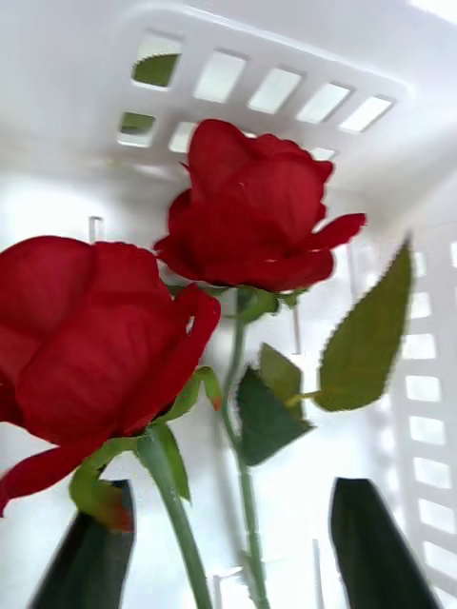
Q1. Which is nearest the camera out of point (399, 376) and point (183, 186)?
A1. point (183, 186)

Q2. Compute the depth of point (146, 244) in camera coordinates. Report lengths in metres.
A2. 0.189 metres

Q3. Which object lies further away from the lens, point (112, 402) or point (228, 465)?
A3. point (228, 465)

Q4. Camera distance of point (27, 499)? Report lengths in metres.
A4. 0.157 metres

